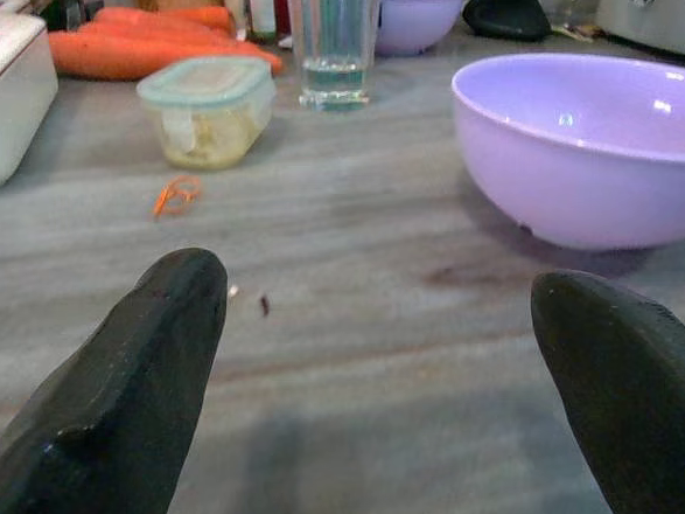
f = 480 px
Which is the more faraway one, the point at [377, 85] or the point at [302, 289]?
the point at [377, 85]
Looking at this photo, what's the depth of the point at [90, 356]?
6.5 cm
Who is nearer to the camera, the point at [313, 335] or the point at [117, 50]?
the point at [313, 335]
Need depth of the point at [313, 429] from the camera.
14.0 cm
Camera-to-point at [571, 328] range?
8.6 cm
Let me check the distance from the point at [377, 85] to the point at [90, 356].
38.7 cm
